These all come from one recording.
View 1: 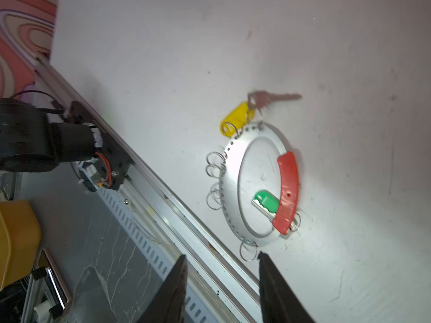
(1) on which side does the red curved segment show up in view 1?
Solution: right
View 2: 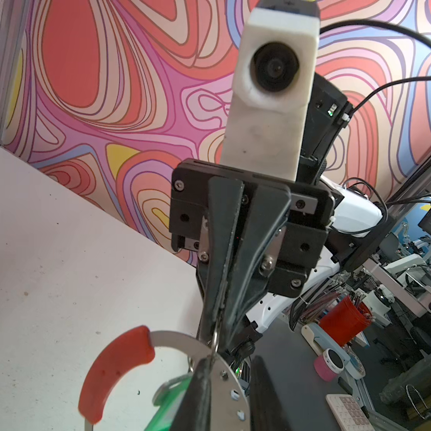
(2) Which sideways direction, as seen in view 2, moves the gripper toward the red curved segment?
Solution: left
